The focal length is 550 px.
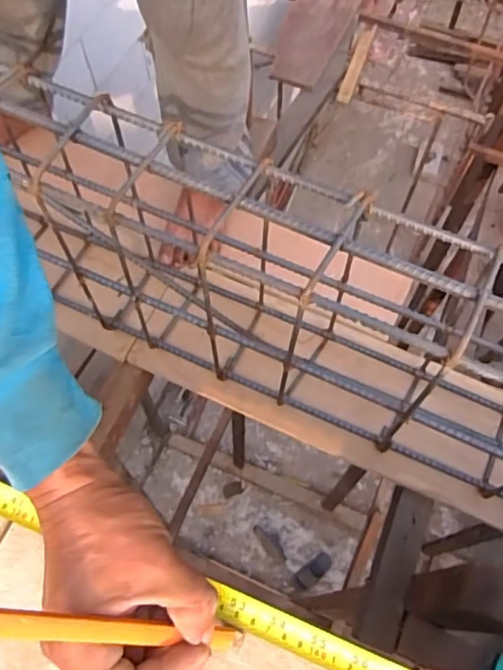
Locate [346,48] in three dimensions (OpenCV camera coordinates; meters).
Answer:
(0.439, -1.319, 2.564)

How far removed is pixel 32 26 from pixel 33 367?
2.268ft

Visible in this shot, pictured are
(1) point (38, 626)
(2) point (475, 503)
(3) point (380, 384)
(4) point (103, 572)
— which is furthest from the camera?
(3) point (380, 384)

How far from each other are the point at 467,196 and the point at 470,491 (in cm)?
203.0

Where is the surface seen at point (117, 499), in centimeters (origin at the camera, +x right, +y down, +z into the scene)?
(-7.1, 8.8, 29.4)

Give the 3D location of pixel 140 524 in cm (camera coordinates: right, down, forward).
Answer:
(-5.8, 10.0, 28.9)

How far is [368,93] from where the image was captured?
2.619m

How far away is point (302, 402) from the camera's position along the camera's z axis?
2.721 feet

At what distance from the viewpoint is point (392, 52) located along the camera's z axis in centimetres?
258.5

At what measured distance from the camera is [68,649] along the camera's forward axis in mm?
259

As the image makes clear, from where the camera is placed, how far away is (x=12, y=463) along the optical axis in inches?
11.25

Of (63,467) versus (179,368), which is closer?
(63,467)

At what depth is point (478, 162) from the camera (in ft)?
8.136

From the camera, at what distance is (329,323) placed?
2.807 feet

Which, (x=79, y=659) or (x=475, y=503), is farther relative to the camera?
(x=475, y=503)

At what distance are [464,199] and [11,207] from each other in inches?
99.08

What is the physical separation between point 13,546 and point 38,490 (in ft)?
0.260

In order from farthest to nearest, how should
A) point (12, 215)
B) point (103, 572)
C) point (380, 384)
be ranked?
1. point (380, 384)
2. point (12, 215)
3. point (103, 572)

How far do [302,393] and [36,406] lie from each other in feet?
1.914

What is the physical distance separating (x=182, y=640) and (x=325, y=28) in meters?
2.783

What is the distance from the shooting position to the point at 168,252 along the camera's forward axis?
0.934 m

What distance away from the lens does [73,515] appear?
28.3 cm

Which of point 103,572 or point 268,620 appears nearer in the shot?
point 103,572
